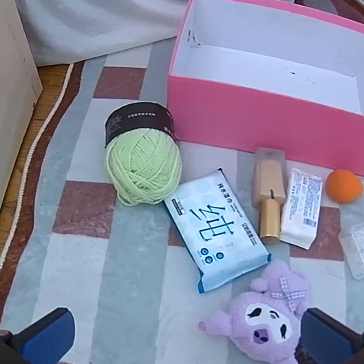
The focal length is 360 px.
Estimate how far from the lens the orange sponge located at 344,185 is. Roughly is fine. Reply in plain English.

Relative to the camera, the orange sponge located at 344,185 sits at a depth of 0.38 meters.

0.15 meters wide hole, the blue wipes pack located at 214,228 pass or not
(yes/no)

Yes.

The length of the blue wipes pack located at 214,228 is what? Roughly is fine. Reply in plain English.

From one end to the other, the blue wipes pack located at 214,228 is roughly 0.12 meters.

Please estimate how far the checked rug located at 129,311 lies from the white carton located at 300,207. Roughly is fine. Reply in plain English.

The distance from the checked rug located at 129,311 to the white carton located at 300,207 is 0.21 meters.

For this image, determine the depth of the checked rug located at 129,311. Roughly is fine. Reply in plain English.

From where the picture was taken, the checked rug located at 129,311 is about 0.34 meters away.

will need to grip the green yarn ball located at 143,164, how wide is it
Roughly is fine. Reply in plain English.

A gripper closing on the green yarn ball located at 143,164 needs an opening of about 0.07 meters.

